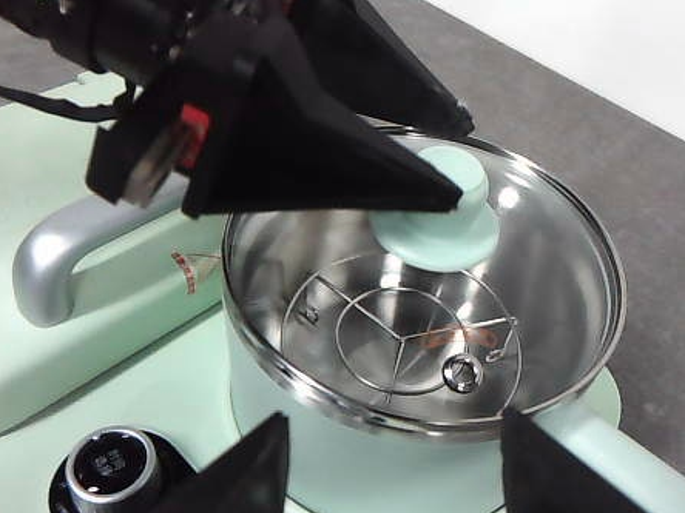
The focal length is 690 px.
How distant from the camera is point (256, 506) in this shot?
0.100 m

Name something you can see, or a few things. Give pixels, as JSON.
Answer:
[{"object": "wire rack", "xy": [403, 333]}, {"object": "lid", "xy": [505, 233]}]

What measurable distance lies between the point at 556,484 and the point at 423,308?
9.34 inches

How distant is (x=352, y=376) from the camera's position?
0.997 feet

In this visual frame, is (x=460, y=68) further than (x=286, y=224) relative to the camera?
Yes

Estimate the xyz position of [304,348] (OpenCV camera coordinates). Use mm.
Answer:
(-16, 40, 300)

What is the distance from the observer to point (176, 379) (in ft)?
1.071

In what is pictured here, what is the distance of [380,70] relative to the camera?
26.0cm

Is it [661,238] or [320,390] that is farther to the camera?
[661,238]

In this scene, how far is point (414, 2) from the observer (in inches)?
28.96

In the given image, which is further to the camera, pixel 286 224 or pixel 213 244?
pixel 213 244

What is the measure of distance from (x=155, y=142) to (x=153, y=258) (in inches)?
5.53

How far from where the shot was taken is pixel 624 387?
1.339 feet

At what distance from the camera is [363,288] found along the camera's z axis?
1.088 feet

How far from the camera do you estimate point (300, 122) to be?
19.8 centimetres

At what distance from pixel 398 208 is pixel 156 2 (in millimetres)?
93

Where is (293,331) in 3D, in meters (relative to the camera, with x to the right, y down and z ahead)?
(-0.021, 0.033, 0.301)

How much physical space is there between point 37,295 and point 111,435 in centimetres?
6.4
